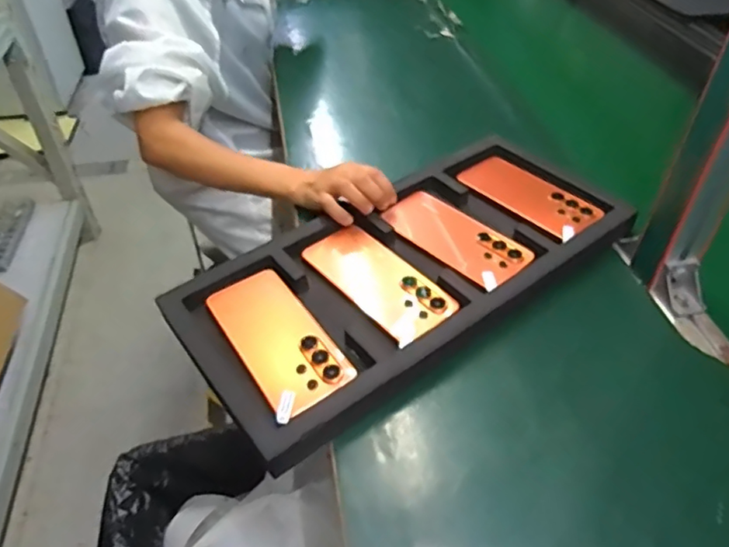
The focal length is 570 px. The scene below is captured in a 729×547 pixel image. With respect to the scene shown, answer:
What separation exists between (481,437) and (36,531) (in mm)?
1096

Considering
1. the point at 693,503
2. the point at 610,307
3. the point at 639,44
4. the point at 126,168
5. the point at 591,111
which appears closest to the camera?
the point at 693,503

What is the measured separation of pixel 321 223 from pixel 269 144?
19.00 inches

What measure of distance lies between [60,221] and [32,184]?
626 mm

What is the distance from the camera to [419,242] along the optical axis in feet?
2.062

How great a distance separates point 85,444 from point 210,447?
0.853 metres

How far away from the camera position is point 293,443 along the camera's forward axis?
0.444 m

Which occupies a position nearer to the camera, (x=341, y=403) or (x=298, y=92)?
(x=341, y=403)

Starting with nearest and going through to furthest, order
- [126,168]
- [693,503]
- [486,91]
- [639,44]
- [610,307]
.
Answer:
[693,503]
[610,307]
[486,91]
[126,168]
[639,44]

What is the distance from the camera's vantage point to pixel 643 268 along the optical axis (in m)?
0.596

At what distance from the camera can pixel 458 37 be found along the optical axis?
1.086 metres

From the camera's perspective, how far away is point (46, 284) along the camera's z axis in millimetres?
1453

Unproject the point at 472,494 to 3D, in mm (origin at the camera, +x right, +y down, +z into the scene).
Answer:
(85, 173, 446)

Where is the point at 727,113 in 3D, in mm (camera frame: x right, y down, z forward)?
(297, -130, 453)

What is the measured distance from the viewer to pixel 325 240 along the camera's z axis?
63.1 cm

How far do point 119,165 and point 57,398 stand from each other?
1035 mm

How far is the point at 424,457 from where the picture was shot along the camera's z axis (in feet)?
1.515

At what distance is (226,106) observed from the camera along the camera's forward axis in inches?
34.92

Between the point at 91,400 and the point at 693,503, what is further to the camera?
the point at 91,400

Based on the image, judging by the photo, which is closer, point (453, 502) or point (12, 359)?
point (453, 502)

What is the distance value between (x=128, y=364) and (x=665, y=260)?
3.920ft

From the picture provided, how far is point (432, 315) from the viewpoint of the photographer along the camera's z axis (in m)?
0.546

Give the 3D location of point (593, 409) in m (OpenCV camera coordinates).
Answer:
(0.201, 0.118, 0.494)
